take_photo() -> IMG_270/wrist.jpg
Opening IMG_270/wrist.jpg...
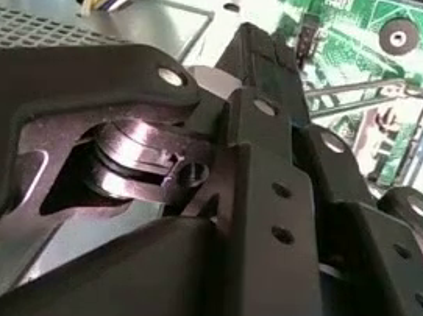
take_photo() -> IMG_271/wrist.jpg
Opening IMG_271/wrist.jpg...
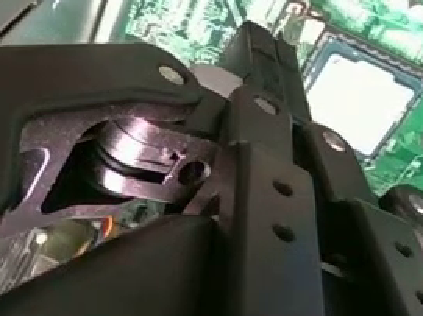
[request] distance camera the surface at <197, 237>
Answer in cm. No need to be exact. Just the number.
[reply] 9
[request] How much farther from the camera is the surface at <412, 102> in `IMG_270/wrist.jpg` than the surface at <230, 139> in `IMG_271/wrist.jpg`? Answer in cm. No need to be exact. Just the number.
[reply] 8
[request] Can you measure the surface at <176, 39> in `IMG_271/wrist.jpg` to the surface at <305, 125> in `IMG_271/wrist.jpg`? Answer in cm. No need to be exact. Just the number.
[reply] 10
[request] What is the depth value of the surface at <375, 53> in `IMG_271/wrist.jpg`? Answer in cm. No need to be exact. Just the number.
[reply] 21
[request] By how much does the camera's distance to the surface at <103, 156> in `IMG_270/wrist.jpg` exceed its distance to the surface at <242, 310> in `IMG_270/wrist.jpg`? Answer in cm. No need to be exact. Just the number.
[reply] 5
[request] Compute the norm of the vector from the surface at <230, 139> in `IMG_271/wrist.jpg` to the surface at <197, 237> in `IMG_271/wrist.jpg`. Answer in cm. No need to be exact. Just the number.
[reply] 3
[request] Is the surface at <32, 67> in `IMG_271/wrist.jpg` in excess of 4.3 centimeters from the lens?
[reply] Yes.
